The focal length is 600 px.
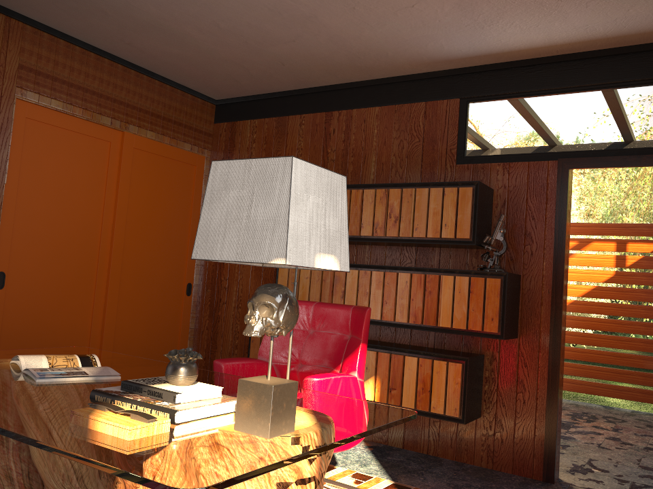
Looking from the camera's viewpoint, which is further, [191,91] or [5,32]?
[191,91]

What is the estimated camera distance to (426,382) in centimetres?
367

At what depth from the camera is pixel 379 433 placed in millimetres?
4146

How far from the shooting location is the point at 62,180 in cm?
408

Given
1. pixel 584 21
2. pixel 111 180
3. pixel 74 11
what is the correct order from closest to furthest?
pixel 584 21
pixel 74 11
pixel 111 180

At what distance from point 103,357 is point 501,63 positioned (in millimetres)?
2985

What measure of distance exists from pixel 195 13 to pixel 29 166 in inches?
58.2

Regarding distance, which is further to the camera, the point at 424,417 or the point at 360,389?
the point at 424,417

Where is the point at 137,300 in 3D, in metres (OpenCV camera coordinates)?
(-1.45, 0.43, 4.61)

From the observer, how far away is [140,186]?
15.1ft

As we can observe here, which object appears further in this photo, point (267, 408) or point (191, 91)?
point (191, 91)

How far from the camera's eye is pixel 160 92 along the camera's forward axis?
4714mm

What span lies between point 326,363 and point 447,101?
2040 millimetres

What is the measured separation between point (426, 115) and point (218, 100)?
1966 mm

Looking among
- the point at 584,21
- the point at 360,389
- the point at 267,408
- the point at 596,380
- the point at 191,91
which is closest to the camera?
the point at 267,408

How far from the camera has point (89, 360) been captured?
96.9 inches

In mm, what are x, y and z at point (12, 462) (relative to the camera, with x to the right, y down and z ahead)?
(-1134, 790, 2174)

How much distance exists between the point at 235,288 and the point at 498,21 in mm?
2825

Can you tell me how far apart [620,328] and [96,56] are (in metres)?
5.60

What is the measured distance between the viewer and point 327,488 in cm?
313

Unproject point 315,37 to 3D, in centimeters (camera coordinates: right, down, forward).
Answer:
(-7, -129, 373)

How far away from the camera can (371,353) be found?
12.7 feet

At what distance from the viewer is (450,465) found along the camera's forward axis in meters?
3.75
